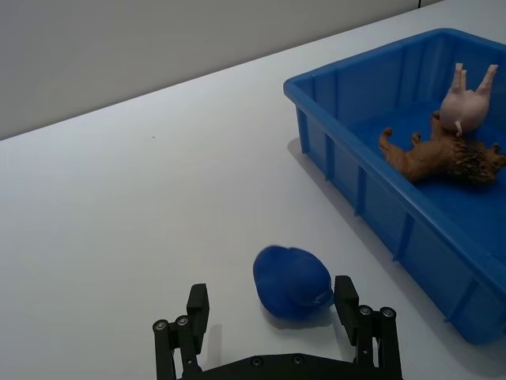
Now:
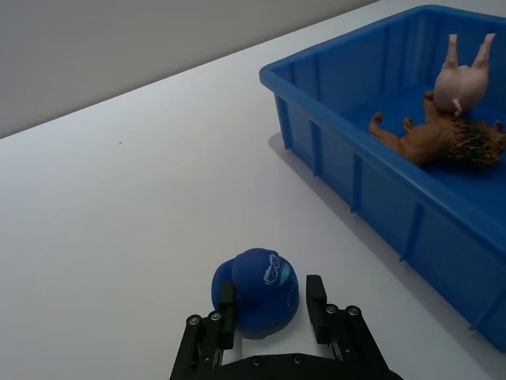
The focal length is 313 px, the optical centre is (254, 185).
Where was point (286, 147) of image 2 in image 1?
[303, 152]
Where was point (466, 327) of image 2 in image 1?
[443, 320]
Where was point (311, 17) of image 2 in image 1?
[338, 26]
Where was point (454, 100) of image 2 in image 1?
[456, 122]
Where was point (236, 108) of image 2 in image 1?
[259, 112]
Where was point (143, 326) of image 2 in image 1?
[170, 297]
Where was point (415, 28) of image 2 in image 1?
[431, 49]
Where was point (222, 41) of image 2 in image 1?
[251, 45]
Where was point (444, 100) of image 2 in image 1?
[448, 121]
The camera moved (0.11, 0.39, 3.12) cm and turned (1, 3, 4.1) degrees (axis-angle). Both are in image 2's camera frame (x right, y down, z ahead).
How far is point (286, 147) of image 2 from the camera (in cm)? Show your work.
Match in image 1: (303, 152)
Lens distortion: small
With the camera's turn undone = (303, 152) rotated by (-1, -3, -4.1) degrees = (284, 155)
Shift in y = 155 - 147 = 8 px, too small to triangulate
Depth by eye ≈ 27.8 cm
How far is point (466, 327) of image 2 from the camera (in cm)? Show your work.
Match in image 1: (443, 320)
Lens distortion: small
With the camera's turn undone = (443, 320) rotated by (-1, -3, -4.1) degrees = (432, 309)
Shift in x = 432 - 466 = -34 px
Pixels from centre = 432 - 254 = 178 px
Depth = (focal length * move right - pixels from centre * move ahead) / shift = (313 * 0.11 - 178 * 3.12) / (-34) = (34.43 - 555.36) / (-34) = -520.93 / (-34) = 15.3 cm
